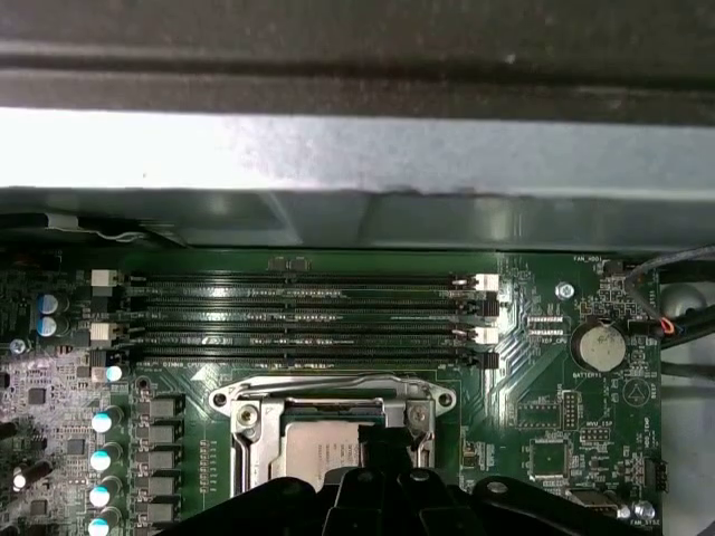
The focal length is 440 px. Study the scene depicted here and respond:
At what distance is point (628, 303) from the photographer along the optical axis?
193mm

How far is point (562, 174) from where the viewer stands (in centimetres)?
4.0

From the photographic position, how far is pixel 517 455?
0.188m

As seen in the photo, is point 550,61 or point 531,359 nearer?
point 550,61

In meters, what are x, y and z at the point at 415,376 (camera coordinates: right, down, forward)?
(0.024, 0.043, 0.185)

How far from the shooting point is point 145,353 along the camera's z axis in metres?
0.179

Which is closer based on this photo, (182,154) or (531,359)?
(182,154)

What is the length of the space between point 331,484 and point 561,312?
128mm

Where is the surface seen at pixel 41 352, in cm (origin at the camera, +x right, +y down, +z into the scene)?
(-13.1, 3.2, 18.1)

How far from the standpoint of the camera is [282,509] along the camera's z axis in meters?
0.094

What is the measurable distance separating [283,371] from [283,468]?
3.8 centimetres

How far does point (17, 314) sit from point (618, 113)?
219mm

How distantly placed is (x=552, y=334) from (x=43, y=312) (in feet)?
0.689

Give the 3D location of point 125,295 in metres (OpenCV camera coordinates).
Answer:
(-0.092, 0.008, 0.174)

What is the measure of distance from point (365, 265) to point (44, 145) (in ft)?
0.499

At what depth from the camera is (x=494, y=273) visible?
19.0 cm

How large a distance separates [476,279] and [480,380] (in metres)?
0.046

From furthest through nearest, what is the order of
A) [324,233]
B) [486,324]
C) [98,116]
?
[486,324]
[324,233]
[98,116]

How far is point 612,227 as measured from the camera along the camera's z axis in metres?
0.134

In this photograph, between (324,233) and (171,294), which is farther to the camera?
(171,294)

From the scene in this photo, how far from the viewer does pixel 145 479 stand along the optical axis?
0.589 ft

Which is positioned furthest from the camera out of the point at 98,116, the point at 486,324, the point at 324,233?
the point at 486,324

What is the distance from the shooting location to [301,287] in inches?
7.27
